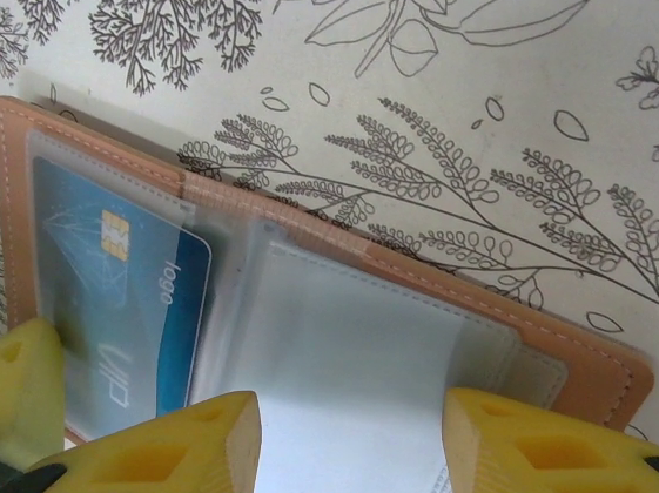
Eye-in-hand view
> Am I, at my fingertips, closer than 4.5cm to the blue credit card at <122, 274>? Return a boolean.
False
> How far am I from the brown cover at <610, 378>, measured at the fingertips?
50mm.
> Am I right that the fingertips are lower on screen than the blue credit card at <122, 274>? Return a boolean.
True.
